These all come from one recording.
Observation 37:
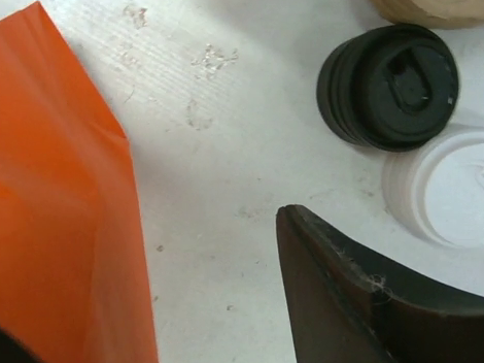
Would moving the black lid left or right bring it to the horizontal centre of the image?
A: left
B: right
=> A
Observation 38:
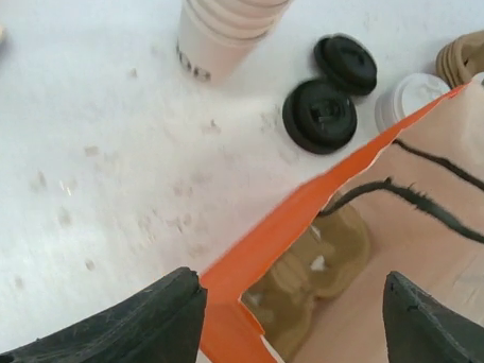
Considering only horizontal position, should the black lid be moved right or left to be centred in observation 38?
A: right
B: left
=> B
